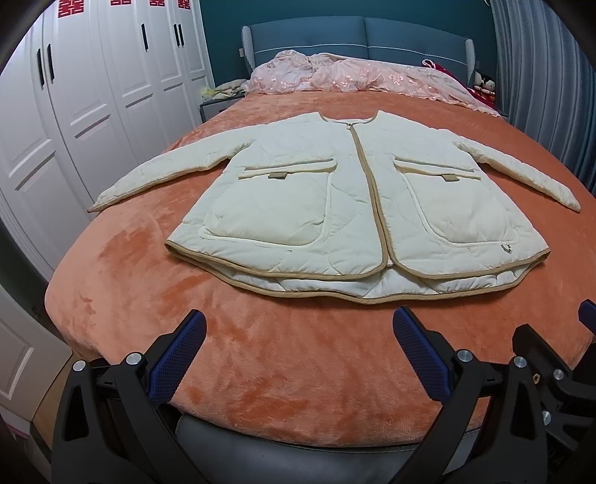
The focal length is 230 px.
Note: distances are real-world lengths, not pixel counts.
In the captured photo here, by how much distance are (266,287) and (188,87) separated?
74.54 inches

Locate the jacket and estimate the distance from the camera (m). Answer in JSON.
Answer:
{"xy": [354, 201], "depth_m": 0.264}

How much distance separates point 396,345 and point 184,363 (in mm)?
149

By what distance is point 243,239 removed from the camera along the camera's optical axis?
0.758 ft

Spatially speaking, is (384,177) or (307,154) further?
(307,154)

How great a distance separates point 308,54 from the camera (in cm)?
124.9

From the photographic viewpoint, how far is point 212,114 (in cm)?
158.0

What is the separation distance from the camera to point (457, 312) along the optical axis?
0.160 metres

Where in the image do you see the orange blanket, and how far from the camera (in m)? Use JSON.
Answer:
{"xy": [298, 354], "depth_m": 0.159}

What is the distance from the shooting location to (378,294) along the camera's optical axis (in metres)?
0.180

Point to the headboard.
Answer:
(358, 37)

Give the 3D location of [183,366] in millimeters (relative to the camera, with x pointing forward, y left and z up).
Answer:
(77, 49, -53)

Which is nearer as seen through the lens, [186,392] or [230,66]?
[186,392]

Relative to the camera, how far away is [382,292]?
0.588 ft

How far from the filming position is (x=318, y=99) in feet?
2.967

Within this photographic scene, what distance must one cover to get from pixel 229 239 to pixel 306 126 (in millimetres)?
396

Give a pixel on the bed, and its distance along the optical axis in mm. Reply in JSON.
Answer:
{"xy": [261, 354], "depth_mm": 161}

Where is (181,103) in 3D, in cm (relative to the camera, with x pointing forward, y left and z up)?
(131.0, 87.8, 103.3)

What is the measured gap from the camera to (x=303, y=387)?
0.141 m

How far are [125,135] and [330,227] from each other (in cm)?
130.8

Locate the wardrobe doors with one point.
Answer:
(93, 93)

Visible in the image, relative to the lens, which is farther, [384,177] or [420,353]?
[384,177]
